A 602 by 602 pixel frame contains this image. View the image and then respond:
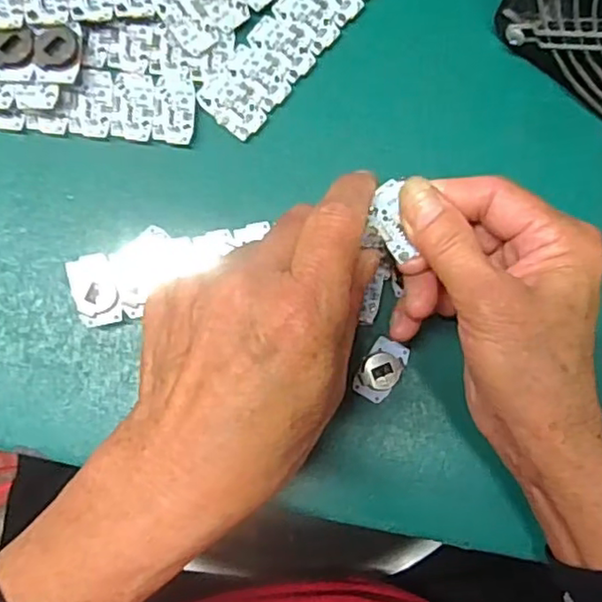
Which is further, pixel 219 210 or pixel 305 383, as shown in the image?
pixel 219 210

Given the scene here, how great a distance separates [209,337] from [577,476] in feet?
0.461

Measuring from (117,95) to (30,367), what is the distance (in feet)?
0.419

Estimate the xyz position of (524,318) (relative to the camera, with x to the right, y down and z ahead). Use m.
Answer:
(0.078, 0.006, 0.208)

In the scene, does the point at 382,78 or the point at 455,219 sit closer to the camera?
the point at 455,219

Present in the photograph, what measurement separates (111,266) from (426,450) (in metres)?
0.164

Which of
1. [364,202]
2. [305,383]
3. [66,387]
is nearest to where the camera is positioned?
[305,383]

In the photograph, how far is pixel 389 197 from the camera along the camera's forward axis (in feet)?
0.779

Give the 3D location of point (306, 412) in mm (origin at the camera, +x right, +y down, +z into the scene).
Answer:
(3, 38, 204)

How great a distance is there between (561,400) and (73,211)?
0.227 m

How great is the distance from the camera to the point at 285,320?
19.6 centimetres

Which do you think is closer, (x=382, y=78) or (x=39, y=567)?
(x=39, y=567)

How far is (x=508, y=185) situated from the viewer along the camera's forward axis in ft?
0.750

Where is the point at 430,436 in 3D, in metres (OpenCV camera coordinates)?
(0.062, 0.065, 0.282)

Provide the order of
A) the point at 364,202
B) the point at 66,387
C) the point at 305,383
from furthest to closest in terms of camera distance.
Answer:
1. the point at 66,387
2. the point at 364,202
3. the point at 305,383

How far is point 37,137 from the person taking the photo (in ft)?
0.998

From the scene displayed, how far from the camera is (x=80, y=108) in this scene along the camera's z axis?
0.301m

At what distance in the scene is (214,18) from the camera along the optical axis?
0.301 m

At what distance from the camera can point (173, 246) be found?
11.42 inches

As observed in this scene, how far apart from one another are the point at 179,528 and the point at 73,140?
0.607 feet

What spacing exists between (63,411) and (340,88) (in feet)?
0.641

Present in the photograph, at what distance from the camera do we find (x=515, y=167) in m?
0.304

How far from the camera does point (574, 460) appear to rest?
209 millimetres
